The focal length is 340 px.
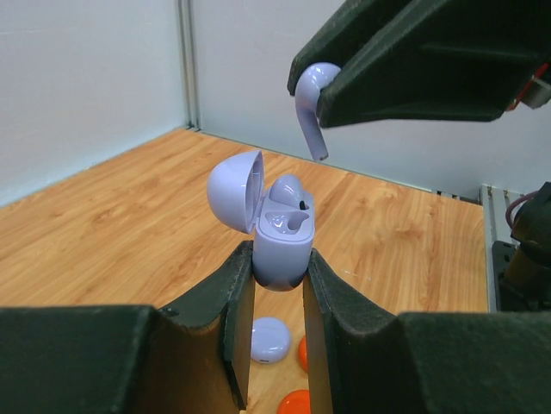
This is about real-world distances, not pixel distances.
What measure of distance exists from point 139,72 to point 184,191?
334 millimetres

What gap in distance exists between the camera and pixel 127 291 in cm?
40.4

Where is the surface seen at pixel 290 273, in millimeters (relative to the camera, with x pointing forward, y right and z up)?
(111, 3, -21)

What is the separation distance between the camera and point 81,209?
0.54m

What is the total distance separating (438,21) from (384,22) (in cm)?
2.1

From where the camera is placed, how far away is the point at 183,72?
33.61 inches

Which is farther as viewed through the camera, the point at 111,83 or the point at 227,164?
the point at 111,83

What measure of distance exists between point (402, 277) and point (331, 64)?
39.7 cm

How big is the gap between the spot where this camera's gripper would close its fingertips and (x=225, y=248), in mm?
341

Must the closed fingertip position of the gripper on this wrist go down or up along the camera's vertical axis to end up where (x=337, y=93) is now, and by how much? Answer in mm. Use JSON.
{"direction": "up", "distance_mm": 52}

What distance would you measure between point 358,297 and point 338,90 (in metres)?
0.06

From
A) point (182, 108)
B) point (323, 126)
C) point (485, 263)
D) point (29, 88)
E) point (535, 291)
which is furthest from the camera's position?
point (182, 108)

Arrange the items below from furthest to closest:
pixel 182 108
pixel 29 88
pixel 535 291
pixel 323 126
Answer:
pixel 182 108
pixel 29 88
pixel 535 291
pixel 323 126

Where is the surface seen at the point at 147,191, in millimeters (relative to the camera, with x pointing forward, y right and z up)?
(593, -235, 32)

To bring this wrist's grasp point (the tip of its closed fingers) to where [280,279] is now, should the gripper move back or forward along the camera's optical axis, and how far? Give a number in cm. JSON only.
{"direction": "back", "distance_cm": 3.7}

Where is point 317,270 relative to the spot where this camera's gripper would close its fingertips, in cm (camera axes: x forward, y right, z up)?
(-4.0, 1.3, -0.1)

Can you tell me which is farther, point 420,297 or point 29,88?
point 29,88

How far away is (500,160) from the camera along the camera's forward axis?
66.2 cm

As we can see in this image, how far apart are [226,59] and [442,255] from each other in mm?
650

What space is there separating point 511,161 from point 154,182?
0.69m

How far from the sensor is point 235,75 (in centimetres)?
82.1

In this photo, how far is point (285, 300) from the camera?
408mm

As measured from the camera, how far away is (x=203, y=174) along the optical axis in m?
0.66

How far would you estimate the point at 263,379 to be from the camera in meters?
0.32

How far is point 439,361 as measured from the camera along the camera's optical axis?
0.102 ft

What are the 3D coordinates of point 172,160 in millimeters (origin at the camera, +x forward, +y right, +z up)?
(701, -226, 102)

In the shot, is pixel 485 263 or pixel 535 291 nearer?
pixel 535 291
